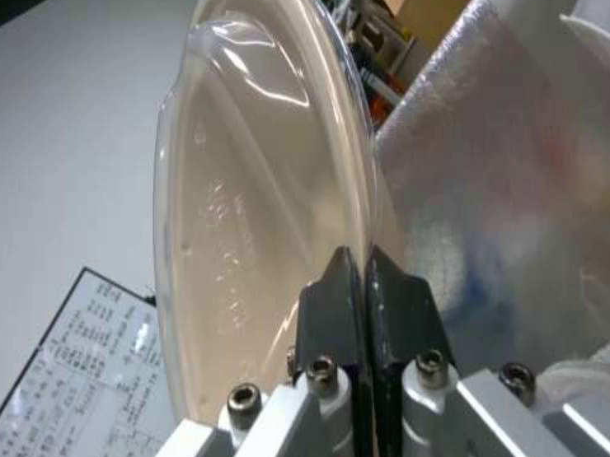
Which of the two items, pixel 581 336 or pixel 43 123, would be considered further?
pixel 43 123

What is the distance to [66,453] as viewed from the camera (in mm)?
2080

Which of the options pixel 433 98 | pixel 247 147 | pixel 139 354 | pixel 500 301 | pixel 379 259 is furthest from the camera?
pixel 139 354

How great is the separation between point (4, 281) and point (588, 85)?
115.61 inches

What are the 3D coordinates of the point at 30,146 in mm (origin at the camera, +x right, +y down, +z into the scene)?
(-1918, -431, 2893)

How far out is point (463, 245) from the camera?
29.6 centimetres

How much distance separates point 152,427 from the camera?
238.5 centimetres

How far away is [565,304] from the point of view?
28.9 centimetres

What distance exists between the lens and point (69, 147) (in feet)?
10.08

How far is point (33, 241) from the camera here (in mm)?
2620

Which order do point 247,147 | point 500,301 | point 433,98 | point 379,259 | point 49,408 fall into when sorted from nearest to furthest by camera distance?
point 379,259, point 247,147, point 433,98, point 500,301, point 49,408

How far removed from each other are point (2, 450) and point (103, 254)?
1.10 m

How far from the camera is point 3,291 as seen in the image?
239.3cm

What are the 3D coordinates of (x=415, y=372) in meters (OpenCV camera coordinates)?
(0.025, 0.025, 0.090)

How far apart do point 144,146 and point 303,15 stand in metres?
3.60

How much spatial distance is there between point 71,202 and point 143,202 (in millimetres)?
488

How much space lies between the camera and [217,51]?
19.5 cm

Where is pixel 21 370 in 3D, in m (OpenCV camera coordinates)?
(-1.551, 0.588, 2.242)

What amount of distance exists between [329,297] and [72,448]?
248.1 centimetres

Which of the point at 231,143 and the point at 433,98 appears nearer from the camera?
the point at 231,143

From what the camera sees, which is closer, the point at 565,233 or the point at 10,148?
the point at 565,233

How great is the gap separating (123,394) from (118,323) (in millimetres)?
375

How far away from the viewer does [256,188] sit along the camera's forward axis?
196mm
